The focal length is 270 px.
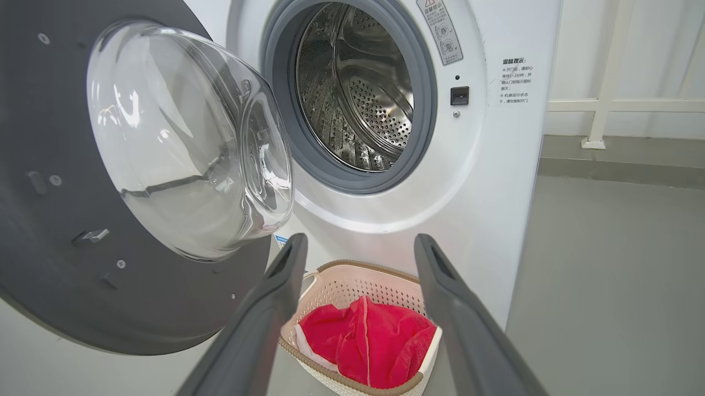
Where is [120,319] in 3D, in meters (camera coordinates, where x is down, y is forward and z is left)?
(0.084, 0.224, 0.197)

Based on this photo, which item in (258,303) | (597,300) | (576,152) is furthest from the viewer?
(576,152)

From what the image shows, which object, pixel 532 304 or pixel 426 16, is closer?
pixel 426 16

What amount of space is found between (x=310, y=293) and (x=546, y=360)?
18.94 inches

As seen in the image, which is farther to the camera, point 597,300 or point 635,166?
point 635,166

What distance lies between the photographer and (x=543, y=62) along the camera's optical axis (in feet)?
0.90

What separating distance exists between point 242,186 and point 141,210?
117mm

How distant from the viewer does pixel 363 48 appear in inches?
29.39

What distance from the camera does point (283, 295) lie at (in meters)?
0.08

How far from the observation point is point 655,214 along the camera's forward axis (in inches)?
30.28

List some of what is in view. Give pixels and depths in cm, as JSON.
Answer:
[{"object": "basket", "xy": [352, 275], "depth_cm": 62.7}]

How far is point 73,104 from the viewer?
0.20 meters

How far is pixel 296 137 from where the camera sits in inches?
22.56

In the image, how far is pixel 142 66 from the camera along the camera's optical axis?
247mm

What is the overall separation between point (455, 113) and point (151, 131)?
35.0 centimetres

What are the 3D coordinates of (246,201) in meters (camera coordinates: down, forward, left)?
(-0.024, 0.342, 0.134)

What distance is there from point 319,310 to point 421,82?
47.3 cm

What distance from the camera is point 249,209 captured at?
346 mm
